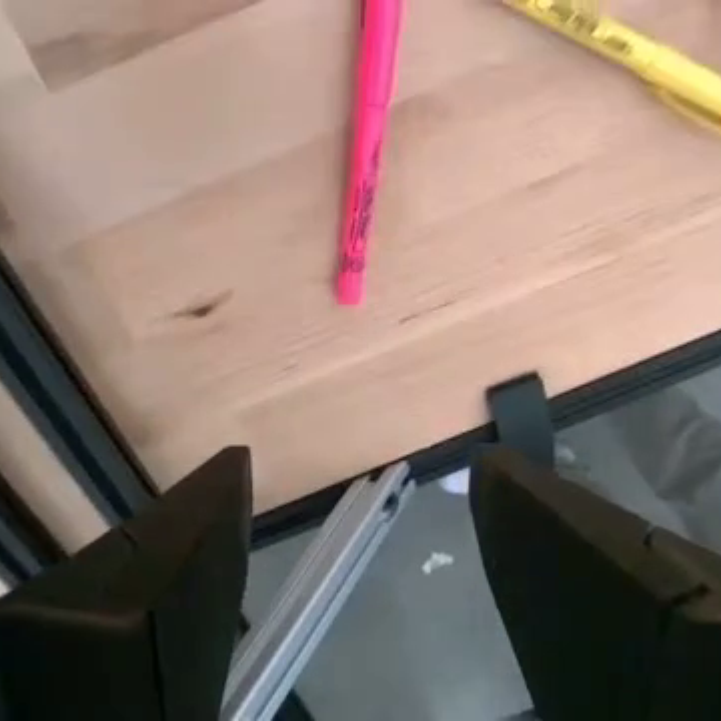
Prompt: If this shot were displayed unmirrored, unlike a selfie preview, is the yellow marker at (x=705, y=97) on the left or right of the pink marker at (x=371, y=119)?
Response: right

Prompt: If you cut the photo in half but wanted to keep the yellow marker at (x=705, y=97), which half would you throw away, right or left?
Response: left

